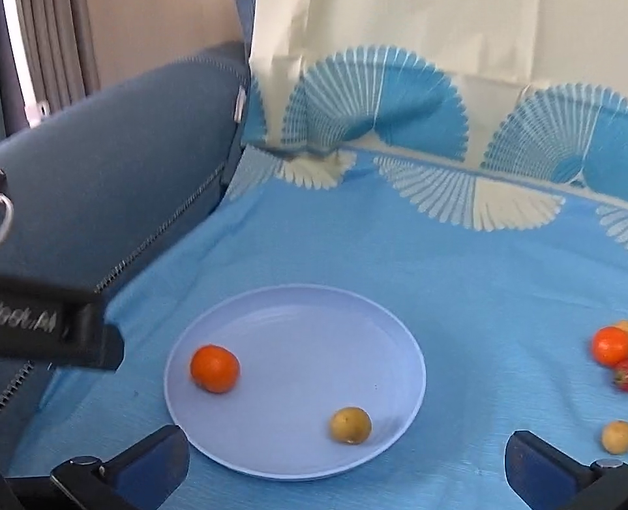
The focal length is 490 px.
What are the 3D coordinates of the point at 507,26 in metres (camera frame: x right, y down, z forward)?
(0.242, -0.306, 0.553)

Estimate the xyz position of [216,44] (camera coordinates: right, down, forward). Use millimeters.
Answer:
(-183, -395, 842)

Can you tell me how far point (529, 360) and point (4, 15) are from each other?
2.967 feet

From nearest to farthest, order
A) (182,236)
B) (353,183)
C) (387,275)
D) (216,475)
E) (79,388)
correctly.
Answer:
(216,475)
(79,388)
(387,275)
(182,236)
(353,183)

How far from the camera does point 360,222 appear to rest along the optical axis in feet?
1.82

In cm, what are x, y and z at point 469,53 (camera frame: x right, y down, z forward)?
(19.7, -26.8, 57.8)

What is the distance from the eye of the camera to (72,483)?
75mm

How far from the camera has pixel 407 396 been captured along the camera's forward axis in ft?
1.09

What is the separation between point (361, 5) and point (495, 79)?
0.20 m

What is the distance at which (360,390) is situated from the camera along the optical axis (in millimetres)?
348

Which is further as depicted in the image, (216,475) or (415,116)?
(415,116)

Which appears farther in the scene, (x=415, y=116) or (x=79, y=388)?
(x=415, y=116)

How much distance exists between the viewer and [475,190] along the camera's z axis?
59.9 cm

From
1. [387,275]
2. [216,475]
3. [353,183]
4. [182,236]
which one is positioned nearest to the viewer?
[216,475]

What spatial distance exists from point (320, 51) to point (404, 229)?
0.917ft

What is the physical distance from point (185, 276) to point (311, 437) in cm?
22.8

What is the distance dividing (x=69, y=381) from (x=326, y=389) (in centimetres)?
21.8

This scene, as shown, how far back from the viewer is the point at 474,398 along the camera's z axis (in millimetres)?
347

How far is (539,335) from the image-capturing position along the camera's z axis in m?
0.40

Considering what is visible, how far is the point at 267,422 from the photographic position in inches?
13.00

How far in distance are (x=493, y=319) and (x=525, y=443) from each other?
32.7 centimetres

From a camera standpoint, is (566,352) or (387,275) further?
(387,275)

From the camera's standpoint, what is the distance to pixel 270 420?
33.2 centimetres
